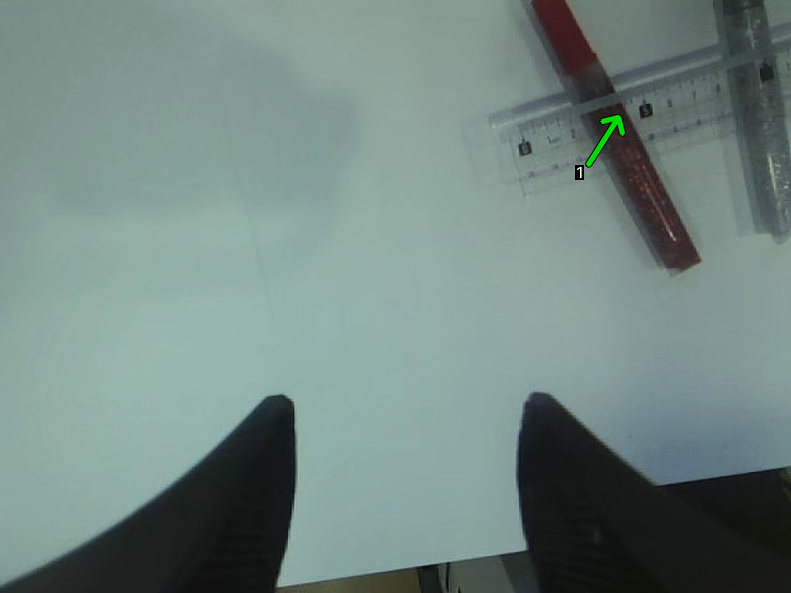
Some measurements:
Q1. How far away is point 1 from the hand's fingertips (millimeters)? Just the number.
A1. 180

